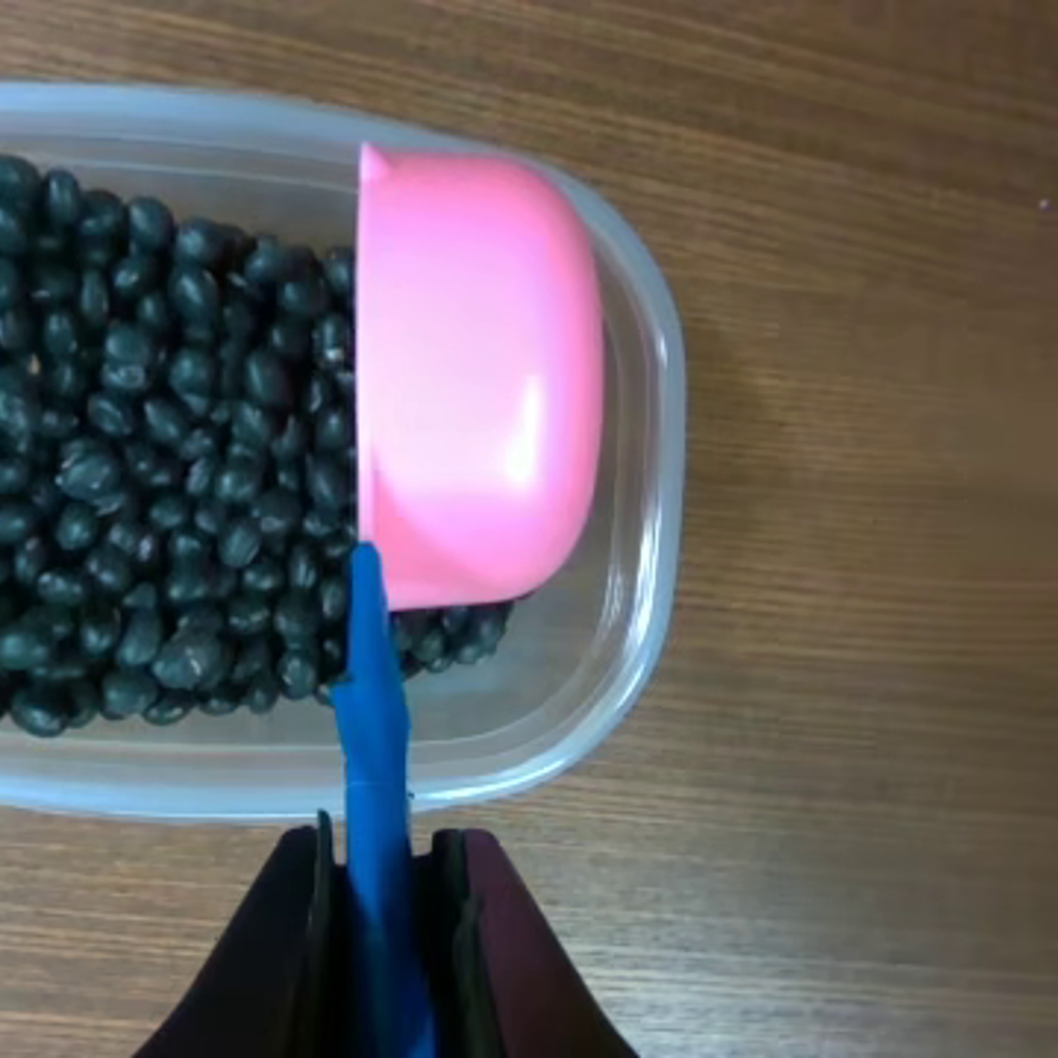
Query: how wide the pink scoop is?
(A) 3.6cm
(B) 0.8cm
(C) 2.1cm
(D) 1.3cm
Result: A
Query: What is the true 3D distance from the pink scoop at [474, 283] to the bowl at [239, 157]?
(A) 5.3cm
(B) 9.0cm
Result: A
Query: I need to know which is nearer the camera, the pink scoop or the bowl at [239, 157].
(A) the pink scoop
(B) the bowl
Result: A
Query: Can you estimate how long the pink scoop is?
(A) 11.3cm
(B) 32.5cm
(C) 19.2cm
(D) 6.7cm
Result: D
